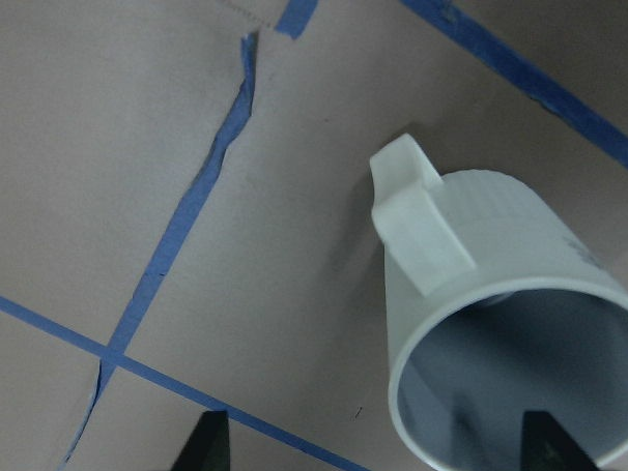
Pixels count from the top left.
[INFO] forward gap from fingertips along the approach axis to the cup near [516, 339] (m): 0.062
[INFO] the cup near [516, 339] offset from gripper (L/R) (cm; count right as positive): +7.2
